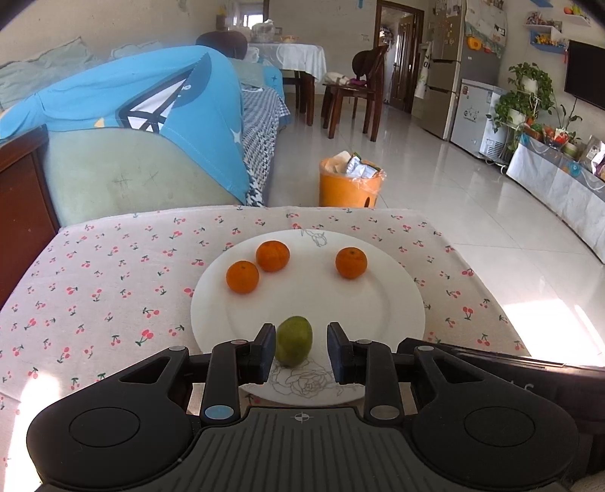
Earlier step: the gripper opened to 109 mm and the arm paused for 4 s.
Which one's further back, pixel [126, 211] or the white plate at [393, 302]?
Pixel [126, 211]
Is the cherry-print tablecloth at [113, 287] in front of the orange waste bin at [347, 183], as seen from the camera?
Yes
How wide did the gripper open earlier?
109 mm
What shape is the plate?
The plate is round.
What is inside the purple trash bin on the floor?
The bin is orange, not purple; it holds trash.
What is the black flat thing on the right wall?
It is a television.
